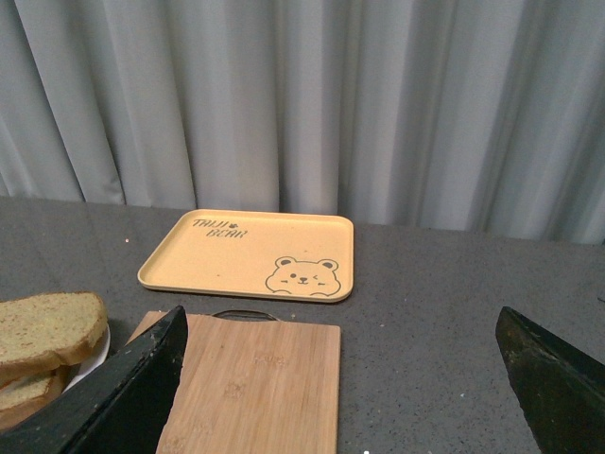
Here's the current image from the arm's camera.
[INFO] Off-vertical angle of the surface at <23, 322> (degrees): 86
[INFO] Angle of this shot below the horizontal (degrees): 29
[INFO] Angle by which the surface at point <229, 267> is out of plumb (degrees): 90
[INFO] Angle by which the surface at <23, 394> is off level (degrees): 5
